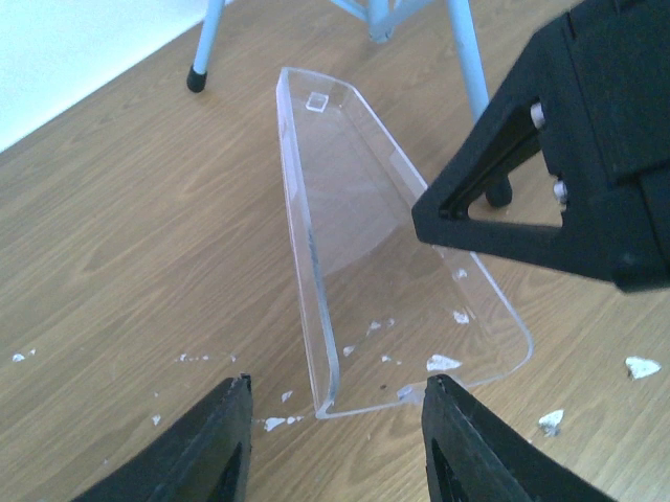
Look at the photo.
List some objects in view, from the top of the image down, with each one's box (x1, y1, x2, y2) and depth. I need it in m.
light blue metal stand: [187, 0, 226, 92]; 0.375 m
light blue metal stand: [331, 0, 489, 121]; 0.366 m

